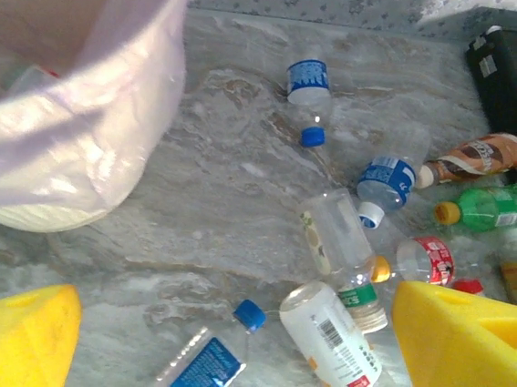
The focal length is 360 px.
### If the camera image were accidentally flipped horizontally once, which side of the gripper would the red-and-white label at (439, 252) be on, right or left?
left

### Dragging the red-and-white label at (439, 252) to the left in the image: toward the centre or away from the centre?
toward the centre

